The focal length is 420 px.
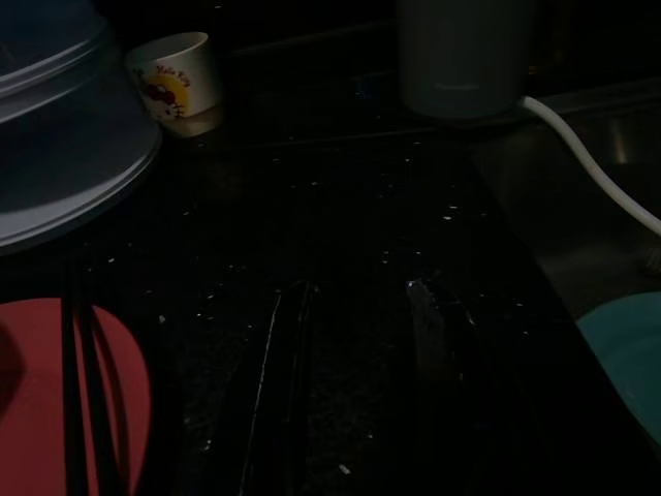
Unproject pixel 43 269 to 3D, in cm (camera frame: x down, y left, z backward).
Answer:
(1.7, 21.0, -29.9)

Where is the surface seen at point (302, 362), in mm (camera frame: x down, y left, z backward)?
(21, 6, -77)

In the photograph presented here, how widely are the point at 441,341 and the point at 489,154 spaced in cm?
33.8

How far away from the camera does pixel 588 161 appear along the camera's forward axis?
392mm

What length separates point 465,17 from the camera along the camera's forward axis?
0.31 meters

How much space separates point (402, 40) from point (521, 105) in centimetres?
12.6

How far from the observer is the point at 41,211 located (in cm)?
32.7

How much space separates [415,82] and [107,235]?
280 millimetres

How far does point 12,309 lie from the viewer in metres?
0.25

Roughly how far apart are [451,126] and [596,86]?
0.16 metres

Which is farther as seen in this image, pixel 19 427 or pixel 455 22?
pixel 455 22

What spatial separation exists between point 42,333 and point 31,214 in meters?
0.14

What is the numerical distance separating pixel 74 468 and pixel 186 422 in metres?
0.04

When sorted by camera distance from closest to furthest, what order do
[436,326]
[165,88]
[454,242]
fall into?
[436,326]
[454,242]
[165,88]

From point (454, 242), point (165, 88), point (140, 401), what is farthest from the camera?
point (165, 88)

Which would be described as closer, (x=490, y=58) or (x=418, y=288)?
(x=418, y=288)

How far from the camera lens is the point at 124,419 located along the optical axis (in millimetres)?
189

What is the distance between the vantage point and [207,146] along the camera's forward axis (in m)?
0.40

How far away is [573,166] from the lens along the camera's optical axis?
0.40 metres

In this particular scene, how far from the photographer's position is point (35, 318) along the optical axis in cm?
24.2

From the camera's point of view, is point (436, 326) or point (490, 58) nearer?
point (436, 326)

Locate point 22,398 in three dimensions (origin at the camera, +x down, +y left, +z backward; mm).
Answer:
(79, 162, -215)

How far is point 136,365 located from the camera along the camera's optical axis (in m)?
0.21
